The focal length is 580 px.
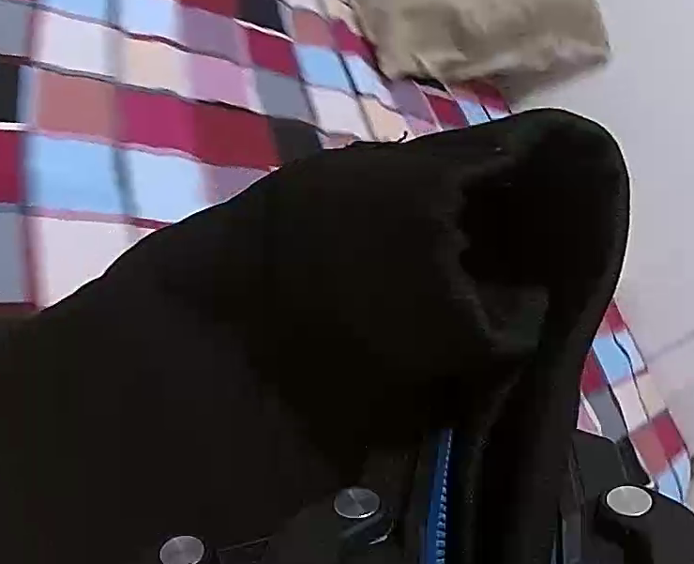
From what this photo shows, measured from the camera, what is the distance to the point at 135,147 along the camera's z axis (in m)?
0.368

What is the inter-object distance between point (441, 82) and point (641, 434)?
1.697 ft

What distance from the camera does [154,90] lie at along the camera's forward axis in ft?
1.327

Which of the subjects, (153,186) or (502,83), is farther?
(502,83)

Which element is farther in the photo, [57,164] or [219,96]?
[219,96]

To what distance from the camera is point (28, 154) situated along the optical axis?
306 millimetres

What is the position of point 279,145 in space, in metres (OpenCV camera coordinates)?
(-0.059, -0.111, 0.470)

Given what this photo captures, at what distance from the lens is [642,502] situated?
0.237 feet

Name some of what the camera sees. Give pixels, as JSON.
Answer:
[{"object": "pants", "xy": [321, 330]}]

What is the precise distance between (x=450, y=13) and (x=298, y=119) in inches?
10.78

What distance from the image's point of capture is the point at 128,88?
15.19 inches

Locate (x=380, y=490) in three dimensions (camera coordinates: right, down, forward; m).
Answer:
(0.004, 0.033, 0.086)

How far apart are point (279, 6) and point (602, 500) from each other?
60.7 cm

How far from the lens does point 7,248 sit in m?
0.274

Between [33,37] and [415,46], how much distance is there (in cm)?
44.9

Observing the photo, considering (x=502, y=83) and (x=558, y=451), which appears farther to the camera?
(x=502, y=83)

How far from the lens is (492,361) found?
0.316 ft

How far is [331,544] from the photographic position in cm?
7.4
